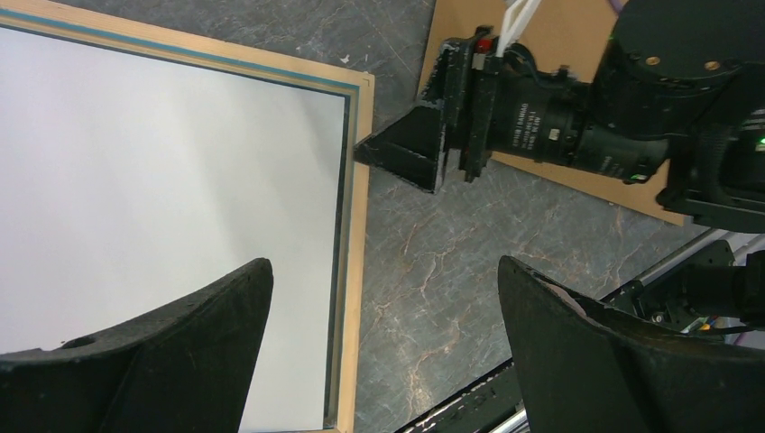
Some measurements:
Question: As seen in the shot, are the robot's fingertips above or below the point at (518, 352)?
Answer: above

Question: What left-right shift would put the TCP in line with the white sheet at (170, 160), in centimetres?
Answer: 18 to the left

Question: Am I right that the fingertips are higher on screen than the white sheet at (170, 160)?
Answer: no

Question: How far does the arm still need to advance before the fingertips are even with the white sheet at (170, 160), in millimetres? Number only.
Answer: 164

